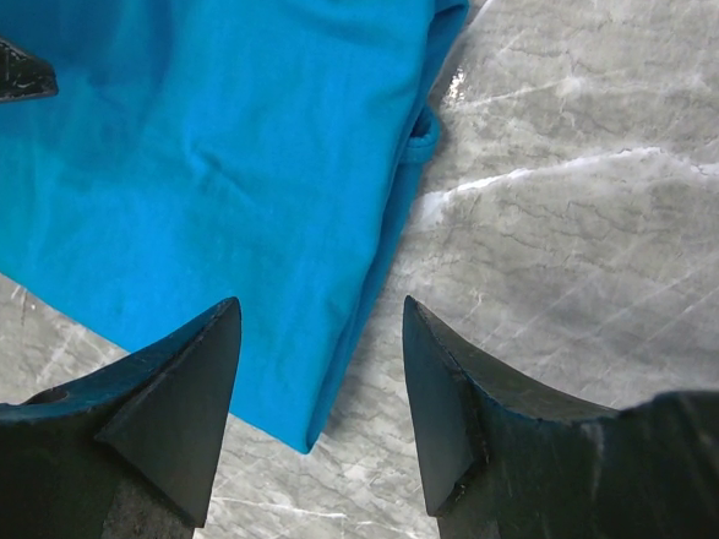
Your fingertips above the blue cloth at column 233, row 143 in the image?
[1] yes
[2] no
2
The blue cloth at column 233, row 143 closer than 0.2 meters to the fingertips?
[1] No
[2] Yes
2
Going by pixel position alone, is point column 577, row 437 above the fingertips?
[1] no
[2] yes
1
